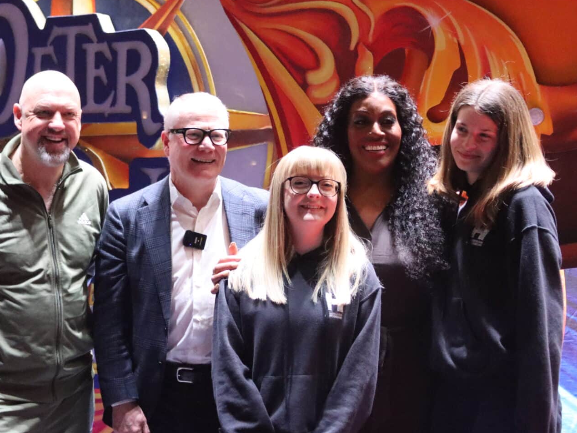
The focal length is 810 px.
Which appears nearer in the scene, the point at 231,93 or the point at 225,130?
the point at 225,130

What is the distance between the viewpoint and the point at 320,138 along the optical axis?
2493 mm

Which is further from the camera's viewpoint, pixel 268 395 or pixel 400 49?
pixel 400 49

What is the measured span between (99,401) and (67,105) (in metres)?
1.80

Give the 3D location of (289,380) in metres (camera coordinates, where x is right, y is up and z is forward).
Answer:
(0.00, -0.43, 2.09)

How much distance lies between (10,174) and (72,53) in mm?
1325

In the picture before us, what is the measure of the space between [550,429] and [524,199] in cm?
59

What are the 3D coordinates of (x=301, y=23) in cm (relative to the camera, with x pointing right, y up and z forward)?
(5, 77, 329)

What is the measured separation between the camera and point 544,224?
6.95 ft

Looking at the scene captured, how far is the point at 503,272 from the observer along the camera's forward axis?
221 cm

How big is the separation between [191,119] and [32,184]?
61 cm

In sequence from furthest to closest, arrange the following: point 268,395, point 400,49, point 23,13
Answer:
point 23,13 > point 400,49 > point 268,395

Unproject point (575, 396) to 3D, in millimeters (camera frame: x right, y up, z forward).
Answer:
(1099, -692, 3153)

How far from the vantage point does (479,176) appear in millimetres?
2297

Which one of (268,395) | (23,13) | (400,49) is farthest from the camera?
(23,13)

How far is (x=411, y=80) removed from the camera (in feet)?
10.2

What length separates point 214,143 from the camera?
93.8 inches

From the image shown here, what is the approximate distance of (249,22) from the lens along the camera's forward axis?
3388 mm

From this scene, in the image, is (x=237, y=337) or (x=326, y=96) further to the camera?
(x=326, y=96)

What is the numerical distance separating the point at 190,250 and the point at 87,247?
403 mm

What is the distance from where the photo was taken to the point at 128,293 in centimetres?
245

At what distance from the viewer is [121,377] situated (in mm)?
2376

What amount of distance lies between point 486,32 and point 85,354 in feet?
6.04
